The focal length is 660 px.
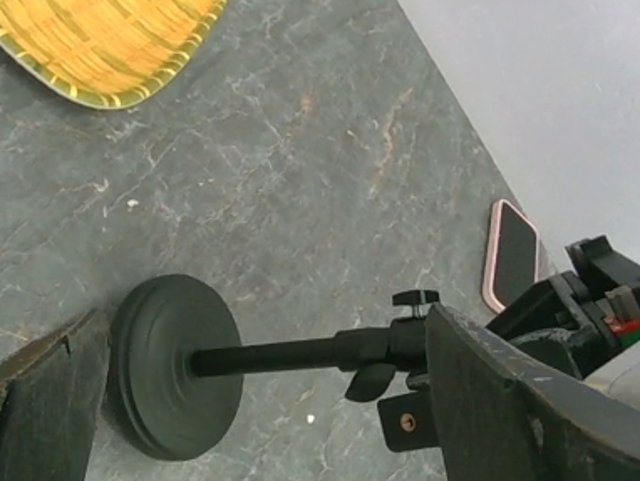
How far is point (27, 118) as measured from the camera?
0.415 meters

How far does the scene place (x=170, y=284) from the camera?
409 millimetres

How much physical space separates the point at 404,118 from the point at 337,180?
6.29 inches

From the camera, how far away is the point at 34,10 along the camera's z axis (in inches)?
17.22

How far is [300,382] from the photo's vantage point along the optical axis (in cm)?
49.4

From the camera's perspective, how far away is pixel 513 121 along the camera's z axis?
837 mm

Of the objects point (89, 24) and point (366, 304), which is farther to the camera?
point (366, 304)

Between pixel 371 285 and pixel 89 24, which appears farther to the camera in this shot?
pixel 371 285

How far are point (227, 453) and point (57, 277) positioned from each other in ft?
0.519

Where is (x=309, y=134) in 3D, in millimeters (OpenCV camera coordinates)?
(-11, -97, 604)

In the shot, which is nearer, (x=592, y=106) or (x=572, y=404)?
(x=572, y=404)

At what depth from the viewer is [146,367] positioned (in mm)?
370

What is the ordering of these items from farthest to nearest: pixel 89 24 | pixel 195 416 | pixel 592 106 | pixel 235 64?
1. pixel 592 106
2. pixel 235 64
3. pixel 89 24
4. pixel 195 416

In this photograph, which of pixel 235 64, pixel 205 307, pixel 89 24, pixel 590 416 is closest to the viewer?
pixel 590 416

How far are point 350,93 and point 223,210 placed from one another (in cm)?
23.8

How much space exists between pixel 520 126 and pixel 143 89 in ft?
1.772

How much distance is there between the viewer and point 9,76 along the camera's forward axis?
416 millimetres

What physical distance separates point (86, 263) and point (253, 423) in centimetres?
15.8

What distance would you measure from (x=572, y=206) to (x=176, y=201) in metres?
0.556

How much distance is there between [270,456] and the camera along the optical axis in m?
0.452

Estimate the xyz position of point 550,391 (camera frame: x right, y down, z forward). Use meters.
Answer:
(0.032, 0.021, 0.096)

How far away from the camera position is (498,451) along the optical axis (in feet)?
0.331

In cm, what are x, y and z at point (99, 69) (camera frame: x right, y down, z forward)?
(-15.5, -12.0, 45.1)
